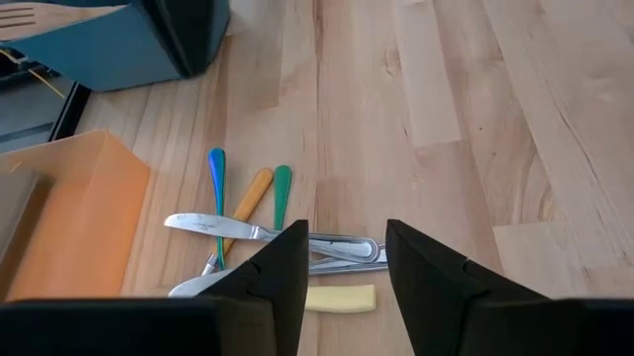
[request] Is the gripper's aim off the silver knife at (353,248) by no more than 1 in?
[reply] no
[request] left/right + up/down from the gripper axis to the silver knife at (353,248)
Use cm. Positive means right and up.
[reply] (1.6, -8.4)
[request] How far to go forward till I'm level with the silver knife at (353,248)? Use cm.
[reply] 12.9
